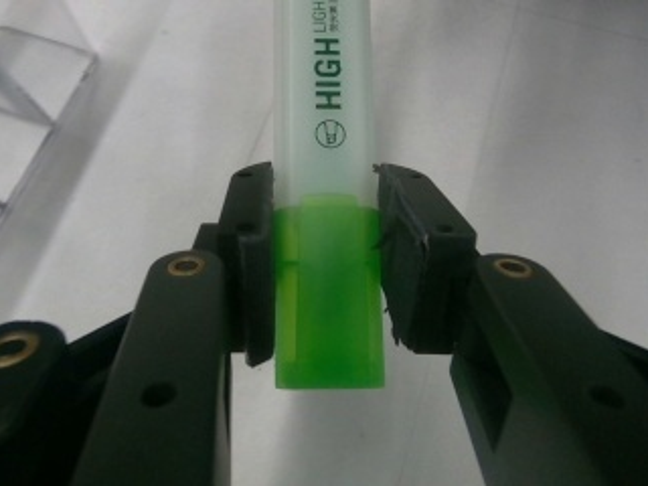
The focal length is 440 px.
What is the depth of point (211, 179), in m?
0.185
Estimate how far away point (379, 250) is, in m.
0.092
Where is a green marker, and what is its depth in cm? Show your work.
Pixel: (327, 217)
Edge pixels: (276, 194), (373, 194)
Apparent size = 373 − 276 = 97 px
Real size ≈ 2.0 cm
Depth = focal length × real size / apparent size = 440 × 2.0 / 97 = 9.1 cm
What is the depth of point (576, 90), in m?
0.196
